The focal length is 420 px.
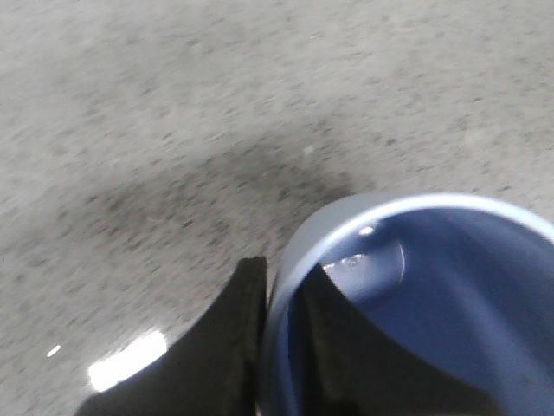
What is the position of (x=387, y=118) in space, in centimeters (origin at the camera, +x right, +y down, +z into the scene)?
(5.8, -3.7, 22.6)

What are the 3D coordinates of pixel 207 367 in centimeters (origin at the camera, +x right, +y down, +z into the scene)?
(-1.1, 2.8, 6.8)

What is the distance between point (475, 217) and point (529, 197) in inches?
5.04

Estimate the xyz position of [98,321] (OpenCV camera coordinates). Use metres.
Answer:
(-0.082, 0.061, 0.196)

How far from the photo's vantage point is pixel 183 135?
0.682 ft

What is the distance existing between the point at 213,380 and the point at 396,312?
13.5 centimetres

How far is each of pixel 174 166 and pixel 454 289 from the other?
134 millimetres

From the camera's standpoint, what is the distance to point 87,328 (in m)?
0.195

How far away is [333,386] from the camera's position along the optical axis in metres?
0.066

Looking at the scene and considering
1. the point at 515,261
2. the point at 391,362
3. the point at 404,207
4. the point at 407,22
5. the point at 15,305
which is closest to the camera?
the point at 391,362

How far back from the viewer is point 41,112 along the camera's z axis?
197 millimetres

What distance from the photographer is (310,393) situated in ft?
0.268

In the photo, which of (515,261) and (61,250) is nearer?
(515,261)

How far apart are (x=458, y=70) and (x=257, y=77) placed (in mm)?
112

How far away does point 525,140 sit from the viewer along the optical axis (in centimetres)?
24.0

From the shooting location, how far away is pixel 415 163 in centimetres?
22.7

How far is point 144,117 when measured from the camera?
0.205m

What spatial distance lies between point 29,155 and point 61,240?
41 mm

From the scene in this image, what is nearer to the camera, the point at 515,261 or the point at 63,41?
the point at 515,261

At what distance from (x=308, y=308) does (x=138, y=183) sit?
13.7 centimetres

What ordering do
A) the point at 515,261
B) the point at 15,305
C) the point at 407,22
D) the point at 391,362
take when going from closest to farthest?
the point at 391,362
the point at 515,261
the point at 15,305
the point at 407,22

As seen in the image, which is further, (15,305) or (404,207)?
(15,305)

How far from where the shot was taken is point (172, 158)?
20.6cm
